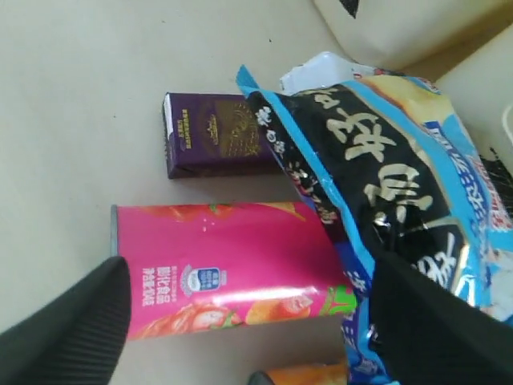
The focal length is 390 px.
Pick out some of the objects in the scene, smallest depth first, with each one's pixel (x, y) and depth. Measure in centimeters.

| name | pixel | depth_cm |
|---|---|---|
| black blue snack bag | [388, 159] | 16.2 |
| pink box | [201, 267] | 18.7 |
| dark purple box | [206, 135] | 24.6 |
| white container | [479, 89] | 25.7 |
| white container | [397, 34] | 29.4 |

